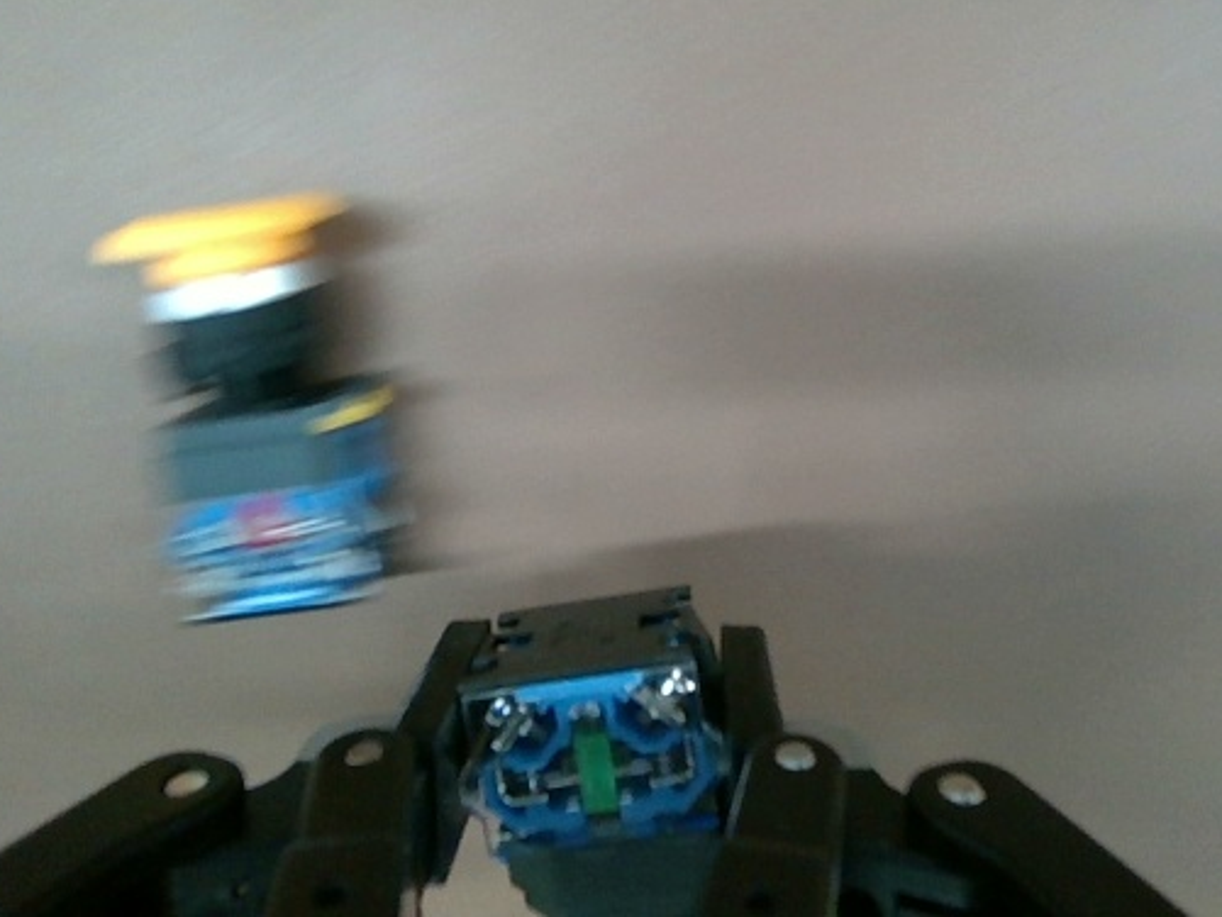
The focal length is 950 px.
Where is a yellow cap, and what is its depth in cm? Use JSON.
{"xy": [218, 240], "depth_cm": 17.1}
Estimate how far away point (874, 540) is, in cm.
20.5
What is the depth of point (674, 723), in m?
0.127
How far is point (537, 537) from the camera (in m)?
0.205
